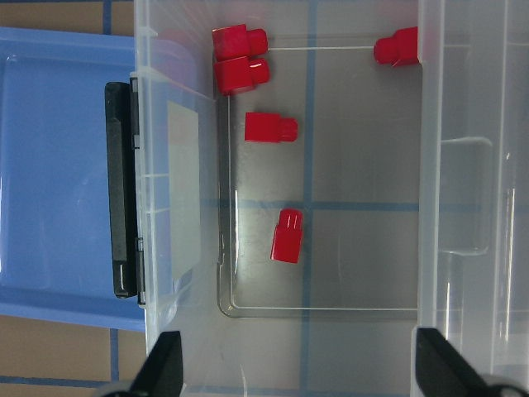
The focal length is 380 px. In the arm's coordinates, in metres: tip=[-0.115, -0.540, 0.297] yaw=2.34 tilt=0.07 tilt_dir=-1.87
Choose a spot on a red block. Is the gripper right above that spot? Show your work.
Red block: at (287, 236)
Spot straight below the gripper: (288, 240)
Offset right in the image ≈ -0.002 m
Offset up in the image ≈ 0.006 m
Image right, in the arm's axes = (cos(yaw), sin(yaw)) = (cos(2.34), sin(2.34)) = (-0.696, 0.718)
Image up, in the arm's axes = (-sin(yaw), cos(yaw)) = (-0.718, -0.696)
Move = offset right × image right + offset up × image up = -0.002 × (-0.696, 0.718) + 0.006 × (-0.718, -0.696) = (-0.003, -0.006) m
Goal = tip + move = (-0.115, -0.540) + (-0.003, -0.006) = (-0.118, -0.546) m
Length of the move = √((-0.003)² + (-0.006)²) = 0.007 m
Lined up (within 0.02 m)? 0.007 < 0.02, so yes
